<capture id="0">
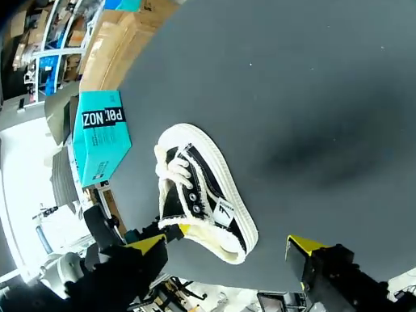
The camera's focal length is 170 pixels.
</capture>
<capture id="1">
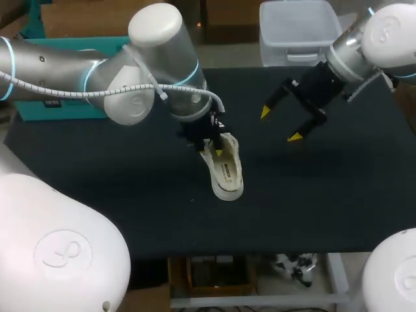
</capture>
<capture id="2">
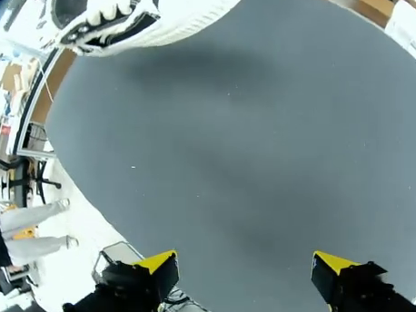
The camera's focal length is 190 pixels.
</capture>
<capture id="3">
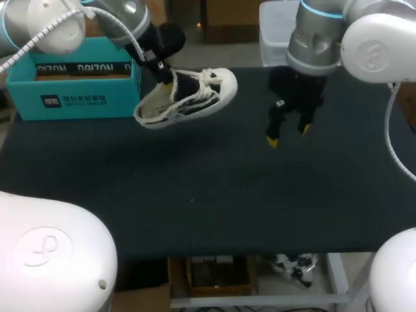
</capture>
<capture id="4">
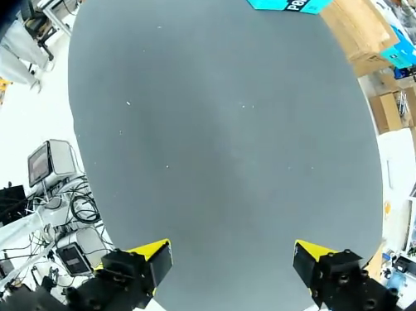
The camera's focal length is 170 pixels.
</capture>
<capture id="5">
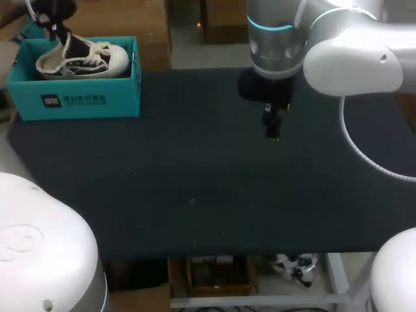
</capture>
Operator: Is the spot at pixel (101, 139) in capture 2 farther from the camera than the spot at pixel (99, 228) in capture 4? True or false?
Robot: false
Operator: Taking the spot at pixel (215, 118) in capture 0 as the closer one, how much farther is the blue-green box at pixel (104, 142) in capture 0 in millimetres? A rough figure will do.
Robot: about 134 mm
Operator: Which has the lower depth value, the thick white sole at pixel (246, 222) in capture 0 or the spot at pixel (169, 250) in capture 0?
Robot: the thick white sole at pixel (246, 222) in capture 0
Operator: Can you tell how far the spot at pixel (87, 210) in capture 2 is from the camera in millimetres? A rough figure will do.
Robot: about 1346 mm
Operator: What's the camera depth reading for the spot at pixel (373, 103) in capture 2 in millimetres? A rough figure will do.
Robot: about 226 mm
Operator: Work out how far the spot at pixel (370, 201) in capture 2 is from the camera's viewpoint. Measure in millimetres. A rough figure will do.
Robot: about 208 mm
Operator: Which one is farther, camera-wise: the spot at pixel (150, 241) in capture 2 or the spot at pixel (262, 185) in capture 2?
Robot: the spot at pixel (150, 241) in capture 2
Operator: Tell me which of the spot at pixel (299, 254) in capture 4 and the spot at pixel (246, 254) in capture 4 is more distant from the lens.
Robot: the spot at pixel (246, 254) in capture 4
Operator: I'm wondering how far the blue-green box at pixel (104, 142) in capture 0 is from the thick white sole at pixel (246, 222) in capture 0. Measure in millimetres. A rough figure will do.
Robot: about 415 mm
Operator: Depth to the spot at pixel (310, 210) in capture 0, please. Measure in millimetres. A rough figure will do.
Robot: about 199 mm
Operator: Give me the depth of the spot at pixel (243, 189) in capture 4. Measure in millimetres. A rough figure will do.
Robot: about 289 mm
